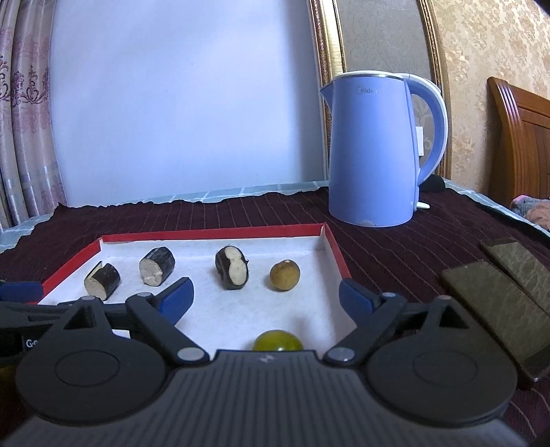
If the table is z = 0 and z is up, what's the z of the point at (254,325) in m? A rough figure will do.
0.00 m
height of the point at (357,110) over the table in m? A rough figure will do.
0.17 m
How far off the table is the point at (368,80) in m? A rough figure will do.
0.21 m
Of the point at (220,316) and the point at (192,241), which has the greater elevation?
the point at (192,241)
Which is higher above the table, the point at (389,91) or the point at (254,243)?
the point at (389,91)
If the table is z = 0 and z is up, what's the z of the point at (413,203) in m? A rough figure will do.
0.02 m
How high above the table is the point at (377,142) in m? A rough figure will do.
0.12 m
